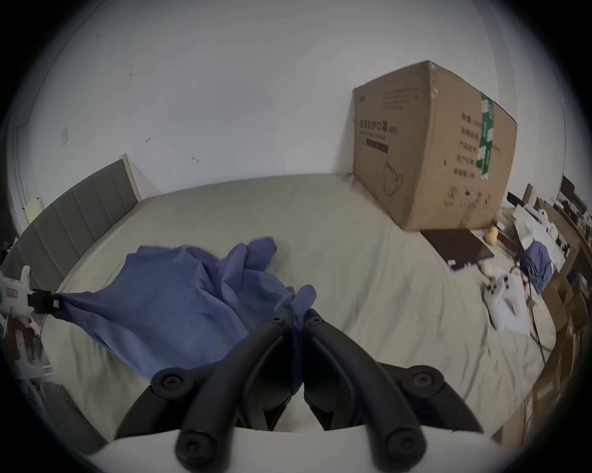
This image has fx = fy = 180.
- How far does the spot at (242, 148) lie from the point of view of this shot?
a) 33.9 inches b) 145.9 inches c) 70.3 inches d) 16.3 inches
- a
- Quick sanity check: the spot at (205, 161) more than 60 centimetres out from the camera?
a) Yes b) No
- a
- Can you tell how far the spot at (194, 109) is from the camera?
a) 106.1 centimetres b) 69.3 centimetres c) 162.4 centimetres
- b
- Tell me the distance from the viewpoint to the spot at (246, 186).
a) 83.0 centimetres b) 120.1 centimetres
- a
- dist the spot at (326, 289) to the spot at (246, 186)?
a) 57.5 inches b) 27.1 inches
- b
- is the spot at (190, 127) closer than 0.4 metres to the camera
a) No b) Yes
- a
